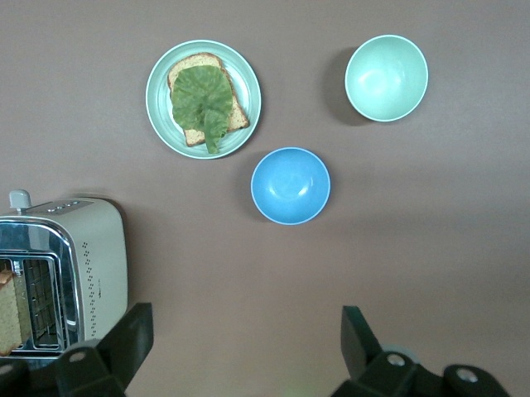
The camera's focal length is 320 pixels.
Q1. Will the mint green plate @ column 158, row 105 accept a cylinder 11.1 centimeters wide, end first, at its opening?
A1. Yes.

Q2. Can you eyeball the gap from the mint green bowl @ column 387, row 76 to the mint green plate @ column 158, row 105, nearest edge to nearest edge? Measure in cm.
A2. 14.2 centimeters.

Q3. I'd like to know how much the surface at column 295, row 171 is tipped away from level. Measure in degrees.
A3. 22°.

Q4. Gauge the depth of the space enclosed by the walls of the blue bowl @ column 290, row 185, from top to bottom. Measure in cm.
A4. 4.2 centimeters.

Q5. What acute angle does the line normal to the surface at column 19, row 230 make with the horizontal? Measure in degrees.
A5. 82°.

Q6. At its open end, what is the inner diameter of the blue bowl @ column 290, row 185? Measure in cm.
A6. 12.5 centimeters.

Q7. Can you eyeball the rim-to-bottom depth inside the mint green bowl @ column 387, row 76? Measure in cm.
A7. 4.6 centimeters.

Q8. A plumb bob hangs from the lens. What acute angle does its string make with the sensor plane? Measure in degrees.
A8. 80°.

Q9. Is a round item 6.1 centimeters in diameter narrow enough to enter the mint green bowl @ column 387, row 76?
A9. Yes.

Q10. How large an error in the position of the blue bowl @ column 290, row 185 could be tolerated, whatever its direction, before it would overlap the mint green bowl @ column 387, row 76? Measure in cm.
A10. 10.4 centimeters.

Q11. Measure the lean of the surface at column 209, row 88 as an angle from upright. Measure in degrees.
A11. 81°.

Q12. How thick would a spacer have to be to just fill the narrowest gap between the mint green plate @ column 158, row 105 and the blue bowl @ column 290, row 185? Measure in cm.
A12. 4.5 centimeters.

